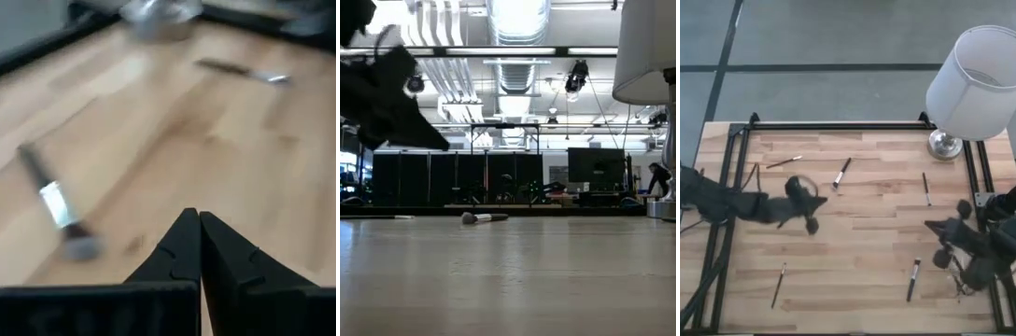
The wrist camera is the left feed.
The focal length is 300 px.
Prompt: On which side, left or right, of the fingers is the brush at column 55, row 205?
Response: Relative to my fingers, the brush at column 55, row 205 is on my left.

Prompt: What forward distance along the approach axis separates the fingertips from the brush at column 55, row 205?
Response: The fingertips would draw level with the brush at column 55, row 205 after a forward move of 12.3 centimeters.

